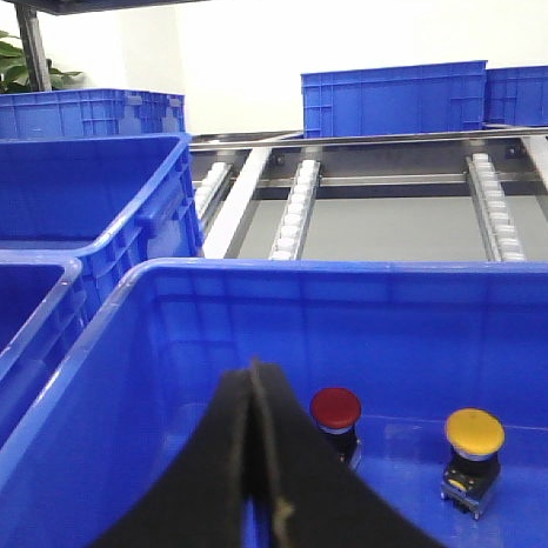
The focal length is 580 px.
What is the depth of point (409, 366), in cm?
48.7
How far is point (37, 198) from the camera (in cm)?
88.1
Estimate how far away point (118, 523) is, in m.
0.07
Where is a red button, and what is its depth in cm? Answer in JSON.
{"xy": [335, 407], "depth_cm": 44.5}
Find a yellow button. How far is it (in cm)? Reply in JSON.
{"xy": [474, 433], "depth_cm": 40.9}
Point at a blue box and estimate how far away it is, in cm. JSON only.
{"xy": [435, 98], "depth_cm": 141.0}
